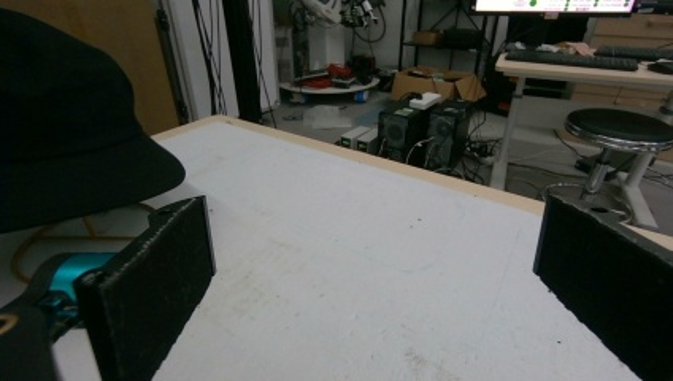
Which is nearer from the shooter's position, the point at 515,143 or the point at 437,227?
the point at 437,227

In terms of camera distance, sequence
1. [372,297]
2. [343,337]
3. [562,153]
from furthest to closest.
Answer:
[562,153] > [372,297] > [343,337]

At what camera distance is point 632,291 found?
0.067 metres

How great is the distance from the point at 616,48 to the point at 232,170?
1.716 metres

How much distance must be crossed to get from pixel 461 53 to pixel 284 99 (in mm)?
1622

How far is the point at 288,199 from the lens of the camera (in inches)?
20.00

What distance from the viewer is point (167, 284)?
7.1cm

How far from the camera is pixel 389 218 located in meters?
0.463

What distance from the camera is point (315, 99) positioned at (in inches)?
124.11

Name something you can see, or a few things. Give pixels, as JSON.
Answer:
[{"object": "wooden ring", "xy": [49, 230]}]

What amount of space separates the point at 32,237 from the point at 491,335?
1.788 feet

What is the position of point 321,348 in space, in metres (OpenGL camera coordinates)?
(-0.013, -0.138, -0.299)

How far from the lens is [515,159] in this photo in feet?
6.733

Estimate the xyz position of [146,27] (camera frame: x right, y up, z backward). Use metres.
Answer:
(-0.955, 0.817, -1.725)

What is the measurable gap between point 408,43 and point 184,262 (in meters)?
3.360

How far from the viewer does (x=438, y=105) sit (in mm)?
1847

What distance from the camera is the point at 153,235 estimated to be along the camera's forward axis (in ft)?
0.223

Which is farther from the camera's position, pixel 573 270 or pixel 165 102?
pixel 165 102
